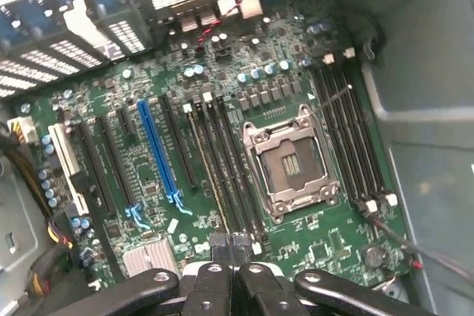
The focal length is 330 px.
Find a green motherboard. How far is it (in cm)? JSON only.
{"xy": [267, 68], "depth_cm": 30.3}
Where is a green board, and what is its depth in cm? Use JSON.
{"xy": [323, 235], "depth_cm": 32.3}
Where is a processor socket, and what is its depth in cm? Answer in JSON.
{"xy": [289, 159], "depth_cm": 31.5}
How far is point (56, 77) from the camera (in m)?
0.288
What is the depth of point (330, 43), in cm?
31.1
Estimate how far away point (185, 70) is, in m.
0.302
